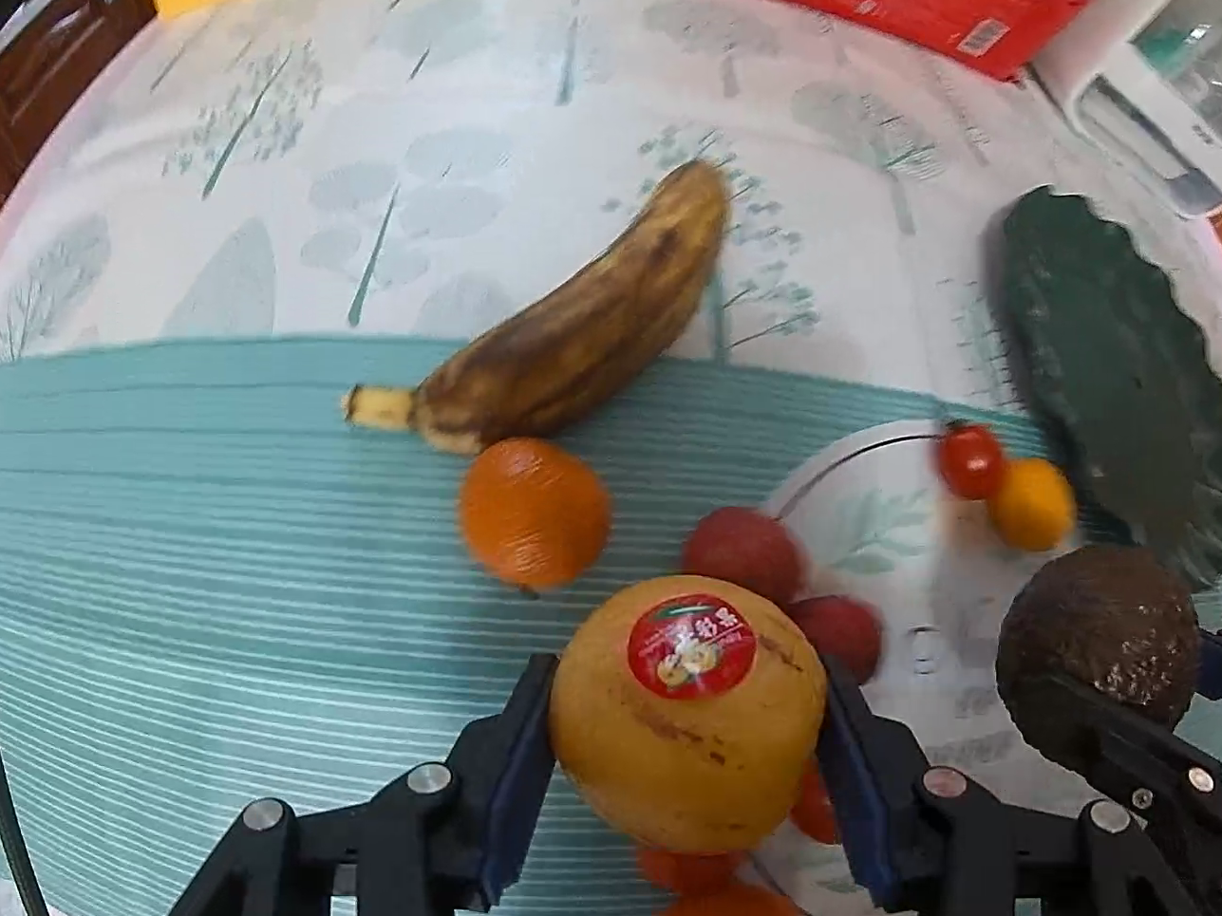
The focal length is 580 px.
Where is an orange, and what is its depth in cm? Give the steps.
Pixel: (531, 501)
Endpoints: (464, 476), (599, 553)
Size in pixels = √((599 - 464)² + (553 - 476)²) = 155 px
True size ≈ 3.9 cm
Depth = focal length × true size / size in pixels = 580 × 3.9 / 155 = 14.6 cm
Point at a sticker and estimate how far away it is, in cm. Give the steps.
Pixel: (689, 647)
Endpoints: (628, 646), (755, 646)
Size in pixels = 755 - 628 = 127 px
True size ≈ 2.1 cm
Depth = focal length × true size / size in pixels = 580 × 2.1 / 127 = 9.6 cm
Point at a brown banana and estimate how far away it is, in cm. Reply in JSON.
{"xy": [573, 347], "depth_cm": 14.9}
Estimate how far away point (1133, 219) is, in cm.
33.3
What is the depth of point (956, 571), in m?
0.199
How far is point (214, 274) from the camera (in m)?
0.157
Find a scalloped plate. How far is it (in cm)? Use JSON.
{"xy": [1117, 373], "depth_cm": 24.9}
